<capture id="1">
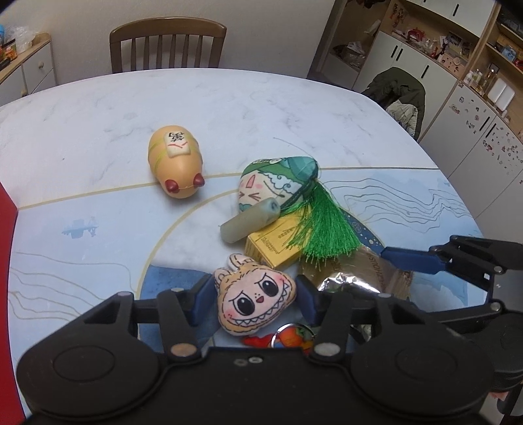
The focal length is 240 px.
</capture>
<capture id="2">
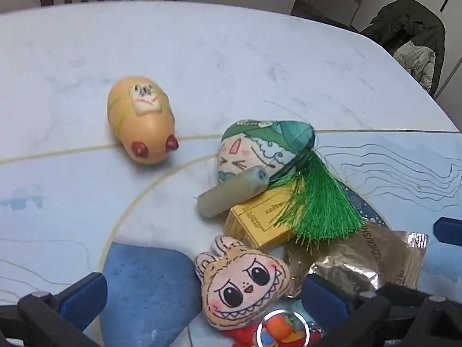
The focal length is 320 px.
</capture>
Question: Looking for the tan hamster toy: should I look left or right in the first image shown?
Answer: Left

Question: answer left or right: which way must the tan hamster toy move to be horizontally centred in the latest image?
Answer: Right

